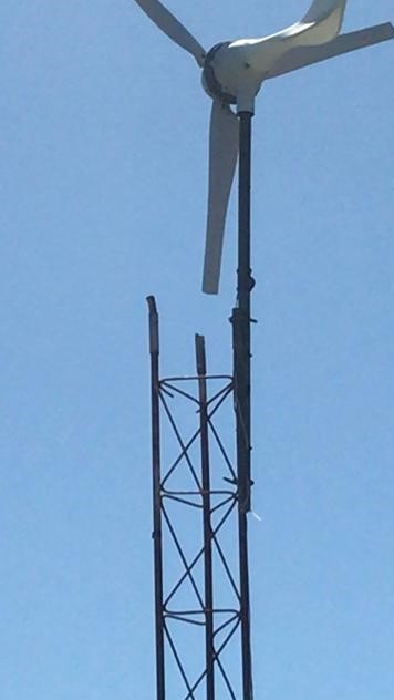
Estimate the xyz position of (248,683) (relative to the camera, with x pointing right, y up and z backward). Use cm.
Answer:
(72, -467, -2285)

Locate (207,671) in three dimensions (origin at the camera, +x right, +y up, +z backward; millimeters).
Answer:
(152, -4624, -23446)

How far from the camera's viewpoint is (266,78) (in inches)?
1085

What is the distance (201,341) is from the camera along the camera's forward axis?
25.1m

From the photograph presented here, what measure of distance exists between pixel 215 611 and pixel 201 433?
2675 millimetres

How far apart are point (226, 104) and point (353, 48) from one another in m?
2.38

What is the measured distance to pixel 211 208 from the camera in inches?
1081

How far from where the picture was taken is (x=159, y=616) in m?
23.7

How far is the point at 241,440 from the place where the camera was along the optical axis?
80.3 ft

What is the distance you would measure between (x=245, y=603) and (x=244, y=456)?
227cm

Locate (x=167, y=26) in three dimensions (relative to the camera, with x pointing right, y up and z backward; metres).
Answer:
(-0.51, 5.59, -28.40)

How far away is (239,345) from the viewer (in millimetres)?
24913

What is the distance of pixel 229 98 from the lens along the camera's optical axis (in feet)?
90.2

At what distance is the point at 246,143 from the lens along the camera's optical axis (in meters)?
26.6

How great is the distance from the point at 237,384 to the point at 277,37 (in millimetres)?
6318

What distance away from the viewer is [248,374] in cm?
2487
